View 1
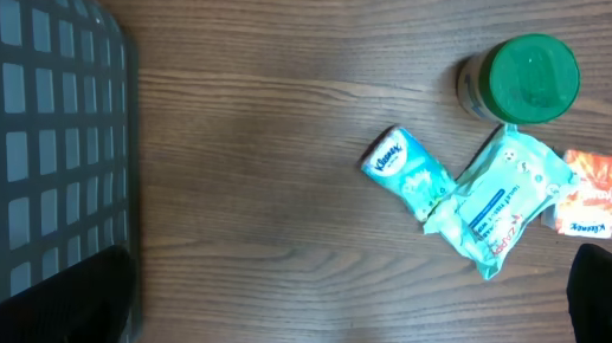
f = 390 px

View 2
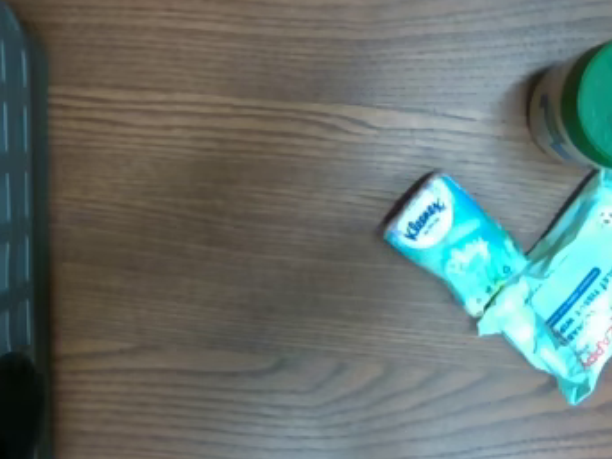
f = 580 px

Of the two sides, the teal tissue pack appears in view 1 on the right.
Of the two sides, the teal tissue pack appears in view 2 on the right.
